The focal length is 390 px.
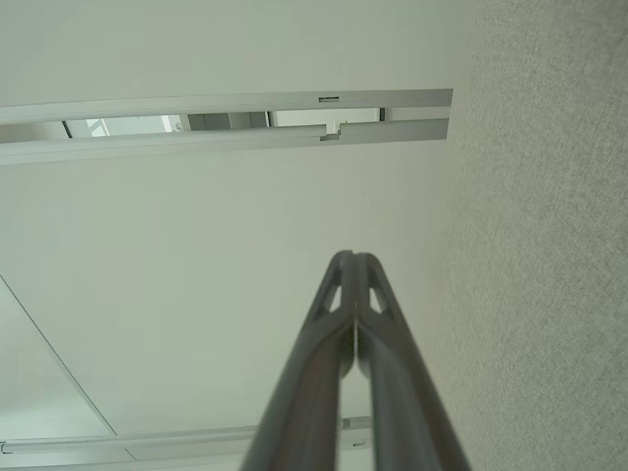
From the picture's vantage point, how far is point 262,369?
43.28 inches

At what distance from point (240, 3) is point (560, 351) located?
630 mm

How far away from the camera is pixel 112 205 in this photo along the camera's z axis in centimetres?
80.8

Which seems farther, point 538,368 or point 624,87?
point 538,368

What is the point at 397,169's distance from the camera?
759 mm

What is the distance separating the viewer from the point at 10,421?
1.221 m

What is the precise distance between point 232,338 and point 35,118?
25.35 inches

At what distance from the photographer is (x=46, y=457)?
1.300m

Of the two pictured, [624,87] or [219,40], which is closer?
[624,87]

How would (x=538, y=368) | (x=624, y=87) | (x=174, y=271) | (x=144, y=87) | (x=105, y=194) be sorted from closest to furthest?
(x=624, y=87)
(x=538, y=368)
(x=144, y=87)
(x=105, y=194)
(x=174, y=271)

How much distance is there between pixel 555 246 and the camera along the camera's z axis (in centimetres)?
20.0

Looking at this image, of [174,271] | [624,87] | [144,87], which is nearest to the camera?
[624,87]

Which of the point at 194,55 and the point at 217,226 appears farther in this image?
the point at 217,226

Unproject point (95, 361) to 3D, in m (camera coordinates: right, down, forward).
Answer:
(-0.584, 0.338, 1.072)

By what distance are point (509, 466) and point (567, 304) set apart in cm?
15.3

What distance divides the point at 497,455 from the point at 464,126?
27.1 centimetres

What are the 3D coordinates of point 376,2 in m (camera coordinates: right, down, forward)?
(0.099, -0.364, 0.590)

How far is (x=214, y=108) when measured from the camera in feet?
2.266

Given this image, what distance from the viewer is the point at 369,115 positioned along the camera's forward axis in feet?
2.321

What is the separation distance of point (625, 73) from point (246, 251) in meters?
0.784

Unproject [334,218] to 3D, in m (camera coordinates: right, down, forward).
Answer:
(0.046, -0.036, 0.825)

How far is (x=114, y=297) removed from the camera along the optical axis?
37.26 inches

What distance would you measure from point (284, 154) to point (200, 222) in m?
0.239
